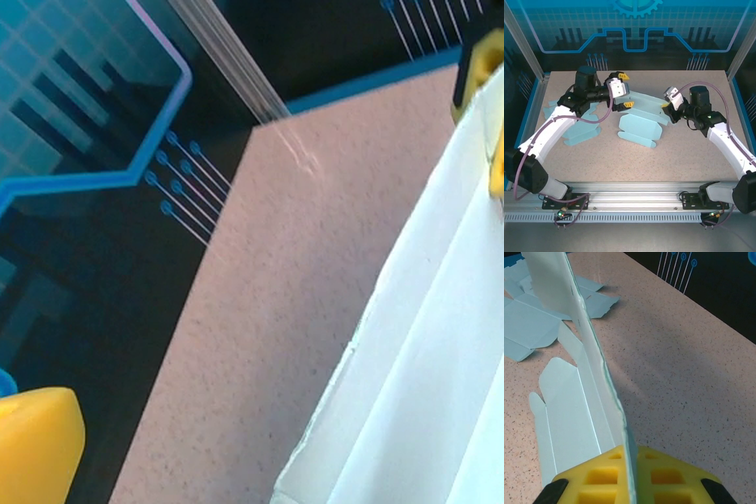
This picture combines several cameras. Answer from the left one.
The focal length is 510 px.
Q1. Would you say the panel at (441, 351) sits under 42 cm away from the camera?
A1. Yes.

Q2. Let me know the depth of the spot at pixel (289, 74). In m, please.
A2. 0.810 m.

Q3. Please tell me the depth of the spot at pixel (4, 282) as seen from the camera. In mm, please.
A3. 508 mm.

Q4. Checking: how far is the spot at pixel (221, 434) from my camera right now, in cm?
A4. 52.0 cm.

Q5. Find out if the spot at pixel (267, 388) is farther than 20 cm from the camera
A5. Yes.

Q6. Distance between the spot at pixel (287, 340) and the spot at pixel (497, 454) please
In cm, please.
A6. 31.3 cm.

